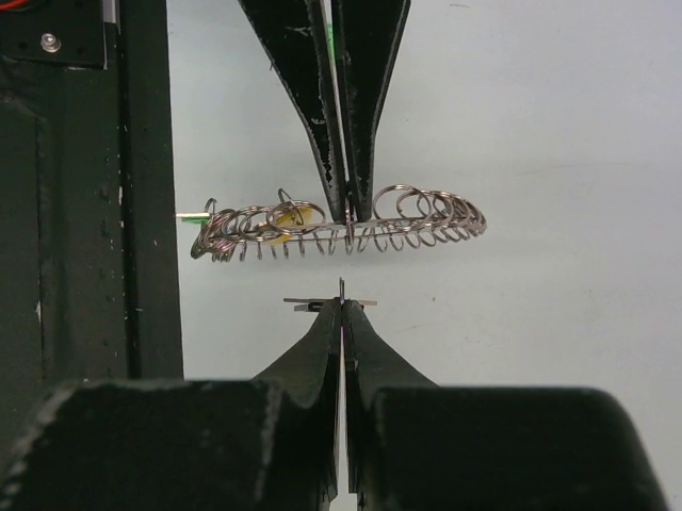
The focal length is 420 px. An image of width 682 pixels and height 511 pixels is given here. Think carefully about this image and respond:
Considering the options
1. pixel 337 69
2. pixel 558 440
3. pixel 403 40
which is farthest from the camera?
pixel 403 40

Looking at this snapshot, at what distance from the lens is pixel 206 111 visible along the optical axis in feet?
1.24

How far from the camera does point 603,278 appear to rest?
509mm

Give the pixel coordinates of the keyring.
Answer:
[426,226]

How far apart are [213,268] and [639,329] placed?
0.52m

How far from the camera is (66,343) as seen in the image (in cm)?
32.7

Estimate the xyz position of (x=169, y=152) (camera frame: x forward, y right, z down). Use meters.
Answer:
(0.369, -0.156, -0.094)

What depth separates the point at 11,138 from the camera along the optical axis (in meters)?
0.33

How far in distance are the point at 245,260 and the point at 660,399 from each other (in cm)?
53.7

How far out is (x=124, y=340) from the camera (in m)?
0.34

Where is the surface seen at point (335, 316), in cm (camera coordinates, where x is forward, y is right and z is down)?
(12.1, -0.3, 1.7)

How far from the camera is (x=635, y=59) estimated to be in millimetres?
557

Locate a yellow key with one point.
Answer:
(290, 218)

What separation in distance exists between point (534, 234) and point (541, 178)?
0.07 m

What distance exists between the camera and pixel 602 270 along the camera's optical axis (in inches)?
20.04

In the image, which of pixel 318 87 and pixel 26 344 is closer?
pixel 318 87

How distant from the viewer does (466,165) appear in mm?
460

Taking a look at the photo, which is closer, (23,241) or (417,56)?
(23,241)

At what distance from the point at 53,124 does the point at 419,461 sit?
16.16 inches
